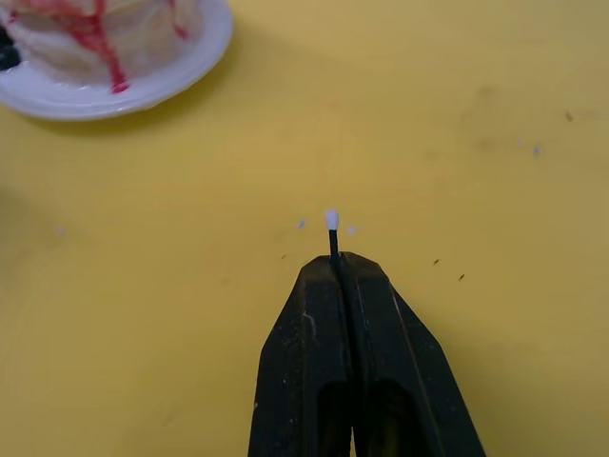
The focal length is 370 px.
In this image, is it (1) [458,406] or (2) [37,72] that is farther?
(2) [37,72]

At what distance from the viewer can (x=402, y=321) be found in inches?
2.70

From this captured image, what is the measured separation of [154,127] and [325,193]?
8.4 cm

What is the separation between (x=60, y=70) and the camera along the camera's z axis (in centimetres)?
15.5

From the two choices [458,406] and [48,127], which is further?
[48,127]

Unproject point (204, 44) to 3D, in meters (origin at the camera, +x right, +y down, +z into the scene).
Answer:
(-0.049, -0.089, 0.175)

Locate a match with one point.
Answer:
(333, 234)

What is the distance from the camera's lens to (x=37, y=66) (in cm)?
15.7

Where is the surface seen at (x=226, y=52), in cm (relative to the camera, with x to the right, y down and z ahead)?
(-4.1, -9.3, 19.2)

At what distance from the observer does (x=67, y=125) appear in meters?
0.168

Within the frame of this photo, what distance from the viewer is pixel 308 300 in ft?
0.238

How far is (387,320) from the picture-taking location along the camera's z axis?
0.224 feet

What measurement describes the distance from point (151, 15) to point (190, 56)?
23 mm

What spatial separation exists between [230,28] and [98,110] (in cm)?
7.7

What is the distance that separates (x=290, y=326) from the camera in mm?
71

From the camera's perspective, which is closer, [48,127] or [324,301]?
[324,301]

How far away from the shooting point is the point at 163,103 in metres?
0.173

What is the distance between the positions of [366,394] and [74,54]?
6.63 inches
